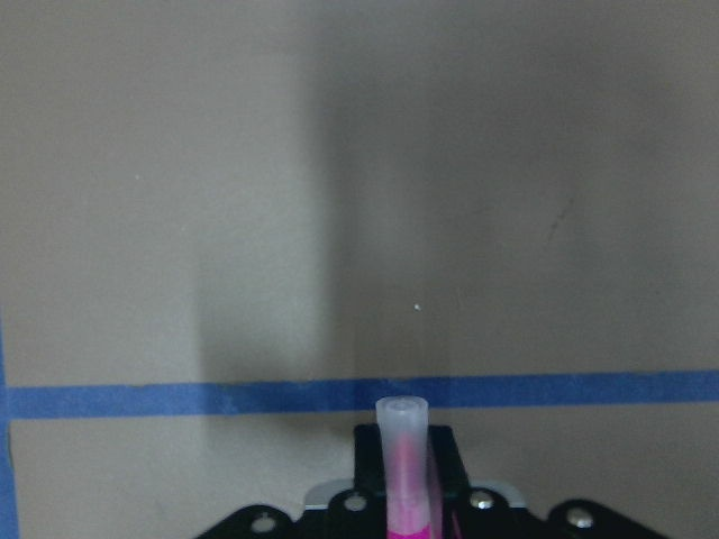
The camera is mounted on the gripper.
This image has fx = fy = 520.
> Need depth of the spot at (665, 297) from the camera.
about 6.3 inches
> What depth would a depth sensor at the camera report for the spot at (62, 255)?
about 6.1 inches
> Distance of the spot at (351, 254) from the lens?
about 6.2 inches
